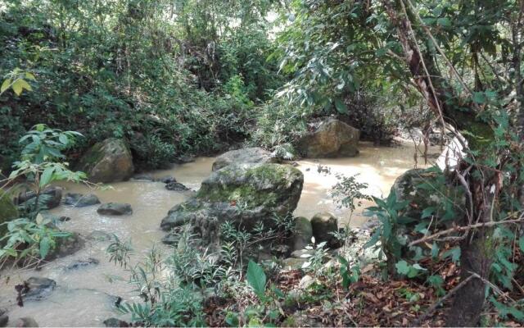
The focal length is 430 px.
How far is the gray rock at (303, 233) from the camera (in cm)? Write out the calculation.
Opposite edges: (300, 216), (300, 250)
True size ~ 34.8 cm
Apparent size = 250 - 216 = 34 px
Depth = focal length * true size / apparent size = 430 * 34.8 / 34 = 440.1 cm
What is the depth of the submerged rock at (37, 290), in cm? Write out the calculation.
Opposite edges: (25, 283), (56, 283)
True size ~ 27.2 cm
Apparent size = 56 - 25 = 31 px
Depth = focal length * true size / apparent size = 430 * 27.2 / 31 = 377.3 cm
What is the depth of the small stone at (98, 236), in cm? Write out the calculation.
Opposite edges: (86, 236), (111, 238)
True size ~ 29.3 cm
Apparent size = sqrt((111 - 86)**2 + (238 - 236)**2) = 25 px
Depth = focal length * true size / apparent size = 430 * 29.3 / 25 = 504.0 cm
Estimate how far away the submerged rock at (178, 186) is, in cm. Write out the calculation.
Opposite edges: (164, 186), (189, 188)
True size ~ 39.6 cm
Apparent size = sqrt((189 - 164)**2 + (188 - 186)**2) = 25 px
Depth = focal length * true size / apparent size = 430 * 39.6 / 25 = 681.1 cm
